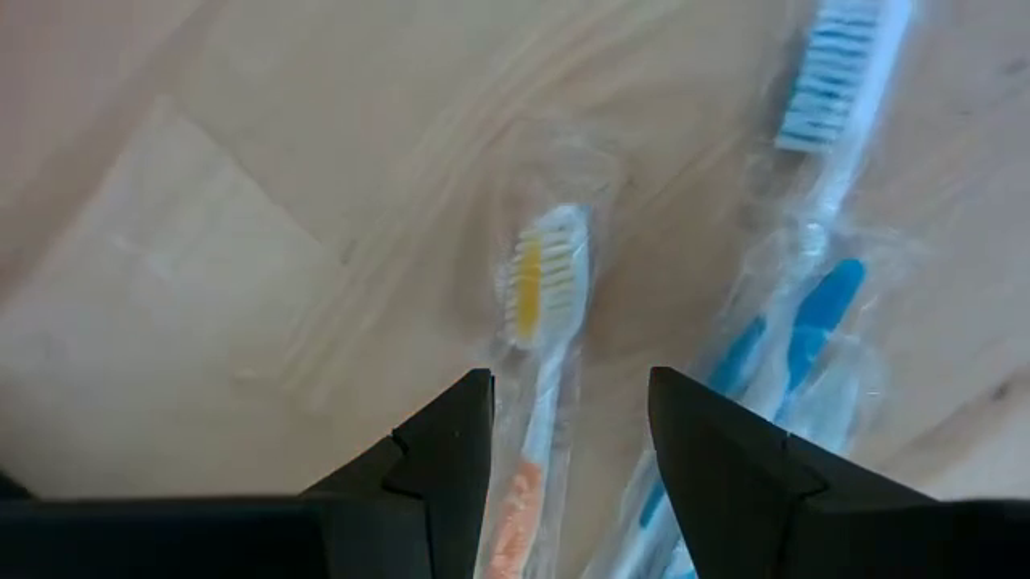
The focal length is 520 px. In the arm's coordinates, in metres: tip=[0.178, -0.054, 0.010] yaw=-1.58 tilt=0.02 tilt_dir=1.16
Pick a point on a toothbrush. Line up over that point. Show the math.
Toothbrush: at (549, 272)
Spot straight below the gripper: (561, 341)
Gap right in the picture: about -0.003 m
Gap up in the picture: about 0.019 m
Picture right, in the arm's axes = (cos(yaw), sin(yaw)) = (cos(-1.58), sin(-1.58)) = (-0.009, -1.000)
Picture up, in the arm's axes = (-sin(yaw), cos(yaw)) = (1.000, -0.009)
Move = gap right * picture right + gap up * picture up = -0.003 * (-0.009, -1.000) + 0.019 * (1.000, -0.009) = (0.019, 0.003) m
Goal = tip + move = (0.178, -0.054) + (0.019, 0.003) = (0.197, -0.051) m
Distance to move = sqrt(0.019^2 + 0.003^2) = 0.019 m
Lined up already (within 0.02 m)? 0.019 < 0.02, so yes
